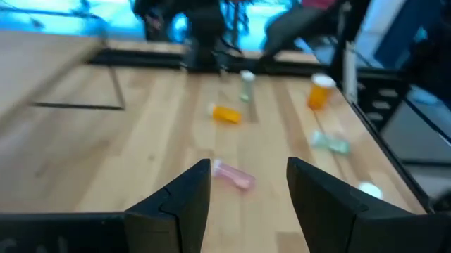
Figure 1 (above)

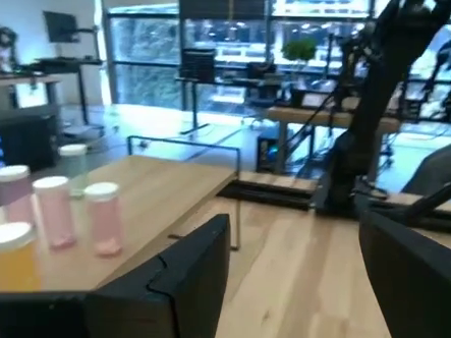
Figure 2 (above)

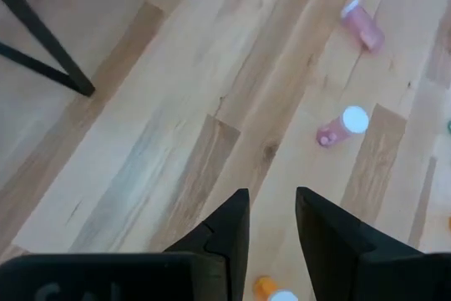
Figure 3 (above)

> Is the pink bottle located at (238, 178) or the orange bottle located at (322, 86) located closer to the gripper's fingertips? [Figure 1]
pink bottle
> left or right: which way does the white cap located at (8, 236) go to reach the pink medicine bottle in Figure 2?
right
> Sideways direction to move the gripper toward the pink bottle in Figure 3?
right
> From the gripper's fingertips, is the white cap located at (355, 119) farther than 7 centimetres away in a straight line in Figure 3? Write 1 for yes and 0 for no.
1
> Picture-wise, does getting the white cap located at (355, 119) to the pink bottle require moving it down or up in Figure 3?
up
